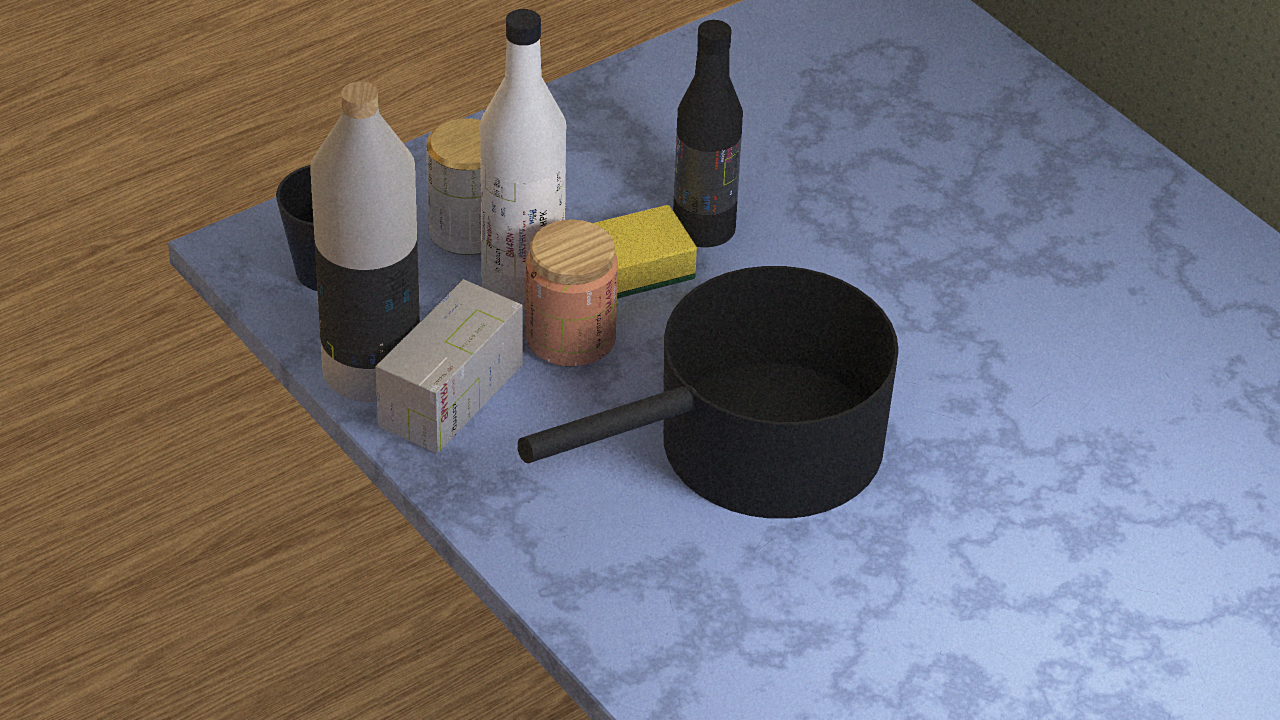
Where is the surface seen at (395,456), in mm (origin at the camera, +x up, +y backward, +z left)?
(-84, -2658, 212)

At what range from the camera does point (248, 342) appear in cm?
278.9

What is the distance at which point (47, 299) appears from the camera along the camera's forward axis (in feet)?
13.384

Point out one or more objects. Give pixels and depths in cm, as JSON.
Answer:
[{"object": "bottle", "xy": [709, 143], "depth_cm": 278.8}]

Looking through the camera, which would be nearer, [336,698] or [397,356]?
[397,356]

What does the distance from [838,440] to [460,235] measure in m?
0.465

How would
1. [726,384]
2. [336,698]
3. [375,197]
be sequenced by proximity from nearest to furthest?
[375,197]
[726,384]
[336,698]

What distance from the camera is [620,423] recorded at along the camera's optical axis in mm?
2517

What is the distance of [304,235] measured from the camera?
275.5 cm

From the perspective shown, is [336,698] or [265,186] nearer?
[336,698]

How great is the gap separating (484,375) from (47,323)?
1.508 m

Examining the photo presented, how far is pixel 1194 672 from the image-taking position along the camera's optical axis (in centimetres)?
250.0

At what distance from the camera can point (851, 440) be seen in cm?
257.5

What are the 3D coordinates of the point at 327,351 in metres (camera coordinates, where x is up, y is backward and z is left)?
(0.007, -2.690, 0.274)

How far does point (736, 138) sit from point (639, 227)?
124 millimetres

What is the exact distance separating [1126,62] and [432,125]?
157.6 cm

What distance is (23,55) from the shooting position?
14.655 ft

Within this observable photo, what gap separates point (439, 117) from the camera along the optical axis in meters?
4.387
